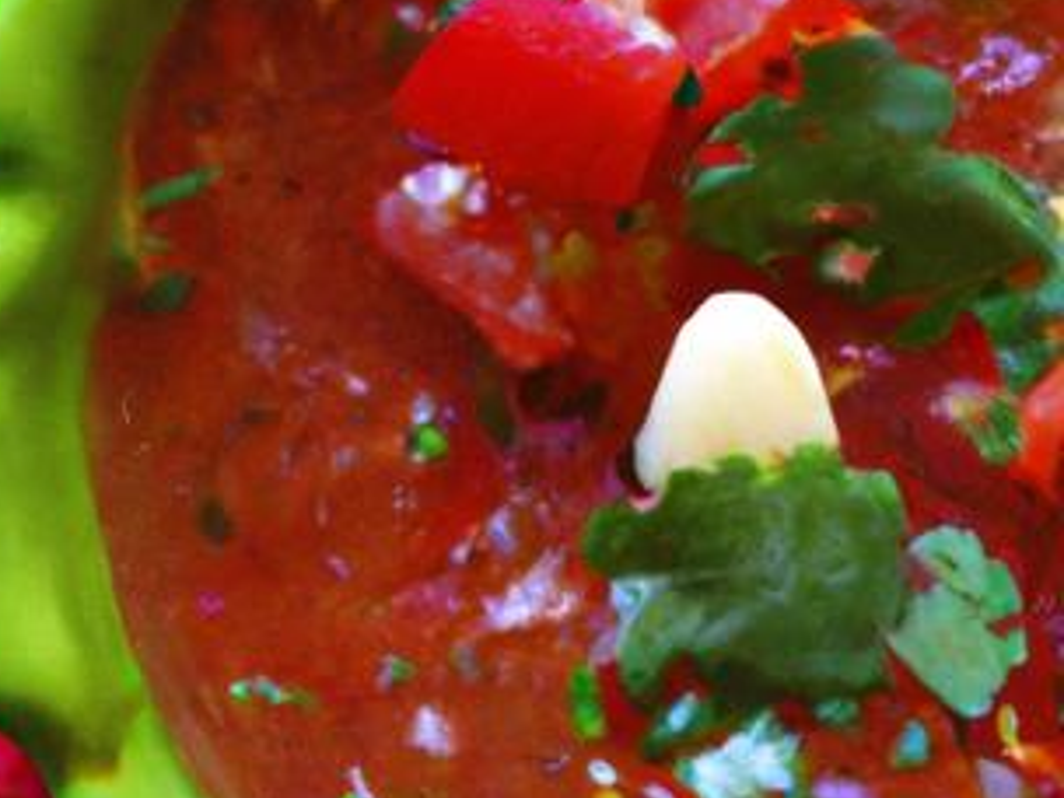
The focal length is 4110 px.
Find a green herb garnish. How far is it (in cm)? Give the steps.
Position in the image: (869, 183)
Edges: (712, 138), (1055, 236)
Span in pixels = sqrt((1055 - 712)^2 + (236 - 138)^2) = 357 px
Physical span ≈ 2.8 cm
Distance = focal length * physical span / span in pixels = 4110 * 2.8 / 357 = 32.2 cm
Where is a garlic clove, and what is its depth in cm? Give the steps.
Position in the image: (733, 390)
Edges: (635, 460), (806, 344)
Span in pixels = sqrt((806 - 635)^2 + (460 - 344)^2) = 207 px
Physical span ≈ 1.6 cm
Distance = focal length * physical span / span in pixels = 4110 * 1.6 / 207 = 31.8 cm
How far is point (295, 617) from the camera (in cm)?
33.3
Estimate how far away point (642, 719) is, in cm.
32.7
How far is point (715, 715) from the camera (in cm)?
32.6
